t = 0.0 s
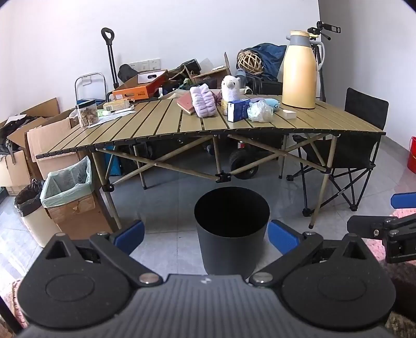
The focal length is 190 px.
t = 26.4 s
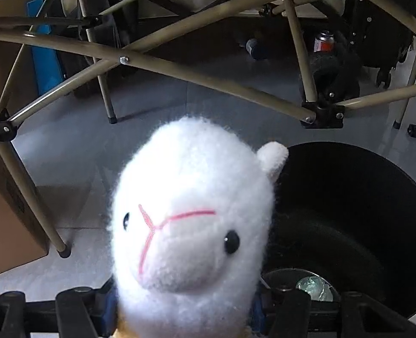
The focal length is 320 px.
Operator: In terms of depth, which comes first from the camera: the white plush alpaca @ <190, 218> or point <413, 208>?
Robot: The white plush alpaca @ <190, 218>
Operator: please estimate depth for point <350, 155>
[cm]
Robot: 35.1 cm
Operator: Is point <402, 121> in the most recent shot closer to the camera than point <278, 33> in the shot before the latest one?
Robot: Yes
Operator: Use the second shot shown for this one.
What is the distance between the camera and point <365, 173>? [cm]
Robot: 35.5 cm
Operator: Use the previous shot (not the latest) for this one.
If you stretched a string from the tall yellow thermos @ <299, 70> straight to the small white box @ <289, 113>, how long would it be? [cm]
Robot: 24.1 cm
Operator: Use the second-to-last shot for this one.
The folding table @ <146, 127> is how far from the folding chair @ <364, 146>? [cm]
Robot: 96.8 cm
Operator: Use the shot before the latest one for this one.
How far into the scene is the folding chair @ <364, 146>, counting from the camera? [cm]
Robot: 71.8 cm
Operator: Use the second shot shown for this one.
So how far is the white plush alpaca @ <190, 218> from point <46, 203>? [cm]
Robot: 69.7 cm
